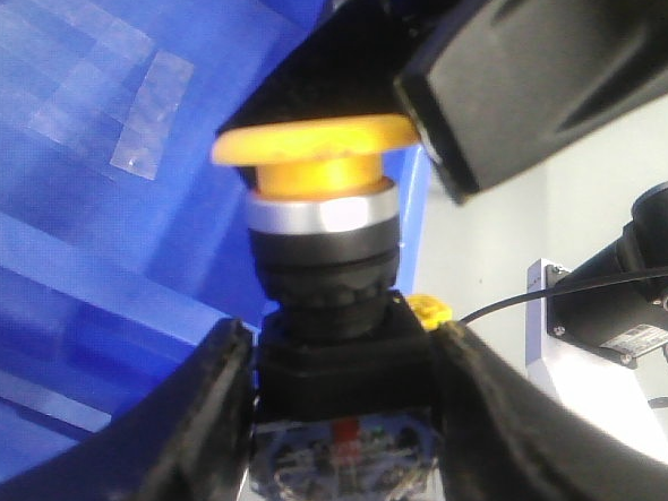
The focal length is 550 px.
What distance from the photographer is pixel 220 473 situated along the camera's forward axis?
93mm

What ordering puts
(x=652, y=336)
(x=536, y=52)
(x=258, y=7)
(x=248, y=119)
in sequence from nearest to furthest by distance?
(x=536, y=52)
(x=248, y=119)
(x=652, y=336)
(x=258, y=7)

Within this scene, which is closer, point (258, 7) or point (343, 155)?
point (343, 155)

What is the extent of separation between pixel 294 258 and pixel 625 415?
0.490 metres

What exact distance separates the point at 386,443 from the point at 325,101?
0.067 m

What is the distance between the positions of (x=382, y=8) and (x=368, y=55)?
3.1cm

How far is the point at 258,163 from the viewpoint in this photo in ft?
0.315

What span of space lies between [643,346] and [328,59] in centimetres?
48.7

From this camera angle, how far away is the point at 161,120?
42.0 cm

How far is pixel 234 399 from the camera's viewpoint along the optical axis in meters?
0.099

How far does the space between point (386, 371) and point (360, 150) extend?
42mm

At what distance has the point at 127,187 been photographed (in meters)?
0.380

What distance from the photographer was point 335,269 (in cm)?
9.8

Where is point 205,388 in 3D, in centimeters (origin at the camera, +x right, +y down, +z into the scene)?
(-2.0, 2.2, 8.8)

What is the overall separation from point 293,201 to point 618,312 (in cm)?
45.0

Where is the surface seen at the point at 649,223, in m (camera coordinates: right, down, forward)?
(0.251, -0.022, 0.443)

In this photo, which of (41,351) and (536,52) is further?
(41,351)

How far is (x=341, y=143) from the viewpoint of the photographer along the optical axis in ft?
0.306

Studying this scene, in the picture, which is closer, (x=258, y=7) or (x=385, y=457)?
(x=385, y=457)

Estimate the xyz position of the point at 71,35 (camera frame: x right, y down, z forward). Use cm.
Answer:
(-19.5, -16.0, 41.3)

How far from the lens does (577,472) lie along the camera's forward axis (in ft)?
0.219

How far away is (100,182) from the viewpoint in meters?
0.371

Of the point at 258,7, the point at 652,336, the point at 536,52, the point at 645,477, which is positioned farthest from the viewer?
the point at 258,7
